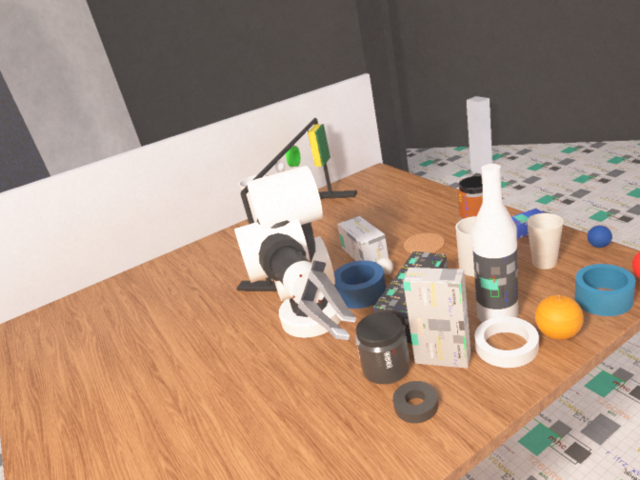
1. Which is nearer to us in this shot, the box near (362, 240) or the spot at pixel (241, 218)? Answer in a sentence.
Of the box near (362, 240) and the spot at pixel (241, 218), the camera is closer to the box near (362, 240).
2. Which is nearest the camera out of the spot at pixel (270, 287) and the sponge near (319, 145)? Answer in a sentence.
Out of the spot at pixel (270, 287) and the sponge near (319, 145), closest to the camera is the spot at pixel (270, 287).
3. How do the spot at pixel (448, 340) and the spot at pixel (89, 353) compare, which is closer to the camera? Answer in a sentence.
In this photo, of the spot at pixel (448, 340) and the spot at pixel (89, 353), the one closer to the camera is the spot at pixel (448, 340).
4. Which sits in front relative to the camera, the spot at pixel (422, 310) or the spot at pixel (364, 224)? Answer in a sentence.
From the camera's viewpoint, the closer of the spot at pixel (422, 310) and the spot at pixel (364, 224) is the spot at pixel (422, 310).
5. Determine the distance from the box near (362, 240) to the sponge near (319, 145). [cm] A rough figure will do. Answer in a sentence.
The straight-line distance between the box near (362, 240) and the sponge near (319, 145) is 39 cm.
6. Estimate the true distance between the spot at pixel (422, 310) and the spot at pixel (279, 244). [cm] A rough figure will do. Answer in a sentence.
In the real scene, the spot at pixel (422, 310) and the spot at pixel (279, 244) are separated by 26 cm, point to point.
